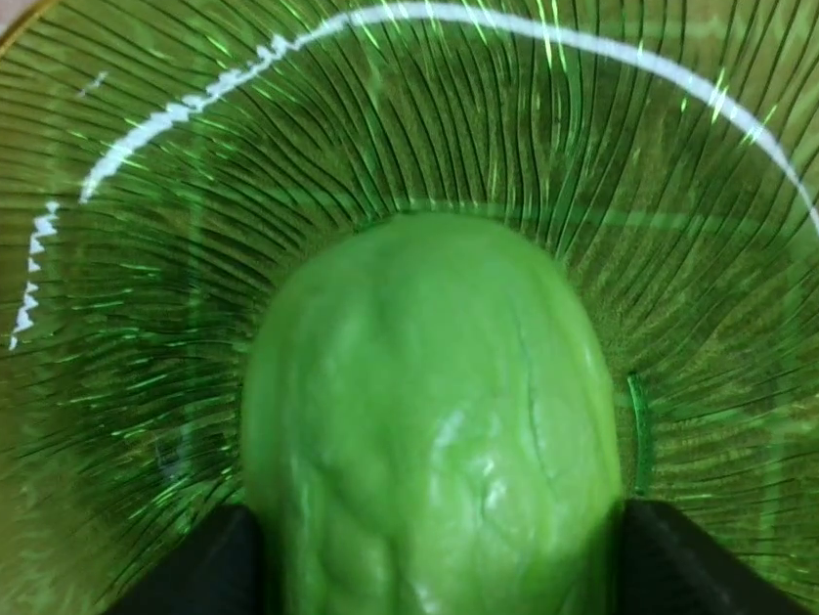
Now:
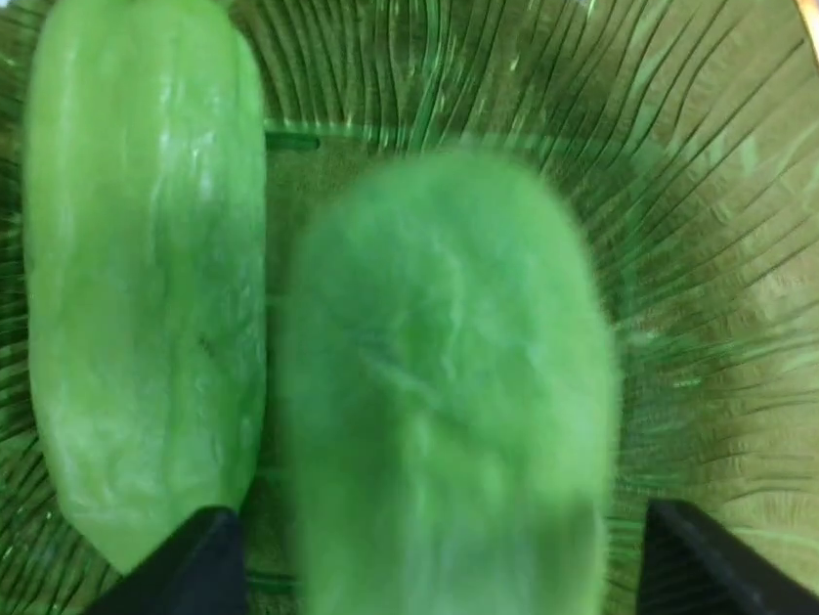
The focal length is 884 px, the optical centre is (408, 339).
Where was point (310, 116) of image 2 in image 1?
[454, 197]
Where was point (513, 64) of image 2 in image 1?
[660, 142]
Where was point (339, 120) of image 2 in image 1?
[482, 200]
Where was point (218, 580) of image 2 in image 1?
on the gripper
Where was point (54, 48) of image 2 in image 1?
moved
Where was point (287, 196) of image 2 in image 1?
hidden
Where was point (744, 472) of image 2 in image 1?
out of view
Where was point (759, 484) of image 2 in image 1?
out of view
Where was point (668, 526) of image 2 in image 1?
on the gripper
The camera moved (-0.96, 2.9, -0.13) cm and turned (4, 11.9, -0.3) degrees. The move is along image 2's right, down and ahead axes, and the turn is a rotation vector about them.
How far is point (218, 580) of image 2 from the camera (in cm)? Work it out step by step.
In image 1: it moves with the camera, so can't triangulate
Estimated depth: about 10.6 cm
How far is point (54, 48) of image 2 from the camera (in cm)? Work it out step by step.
In image 1: it moved, so can't triangulate
Estimated depth: about 15.5 cm
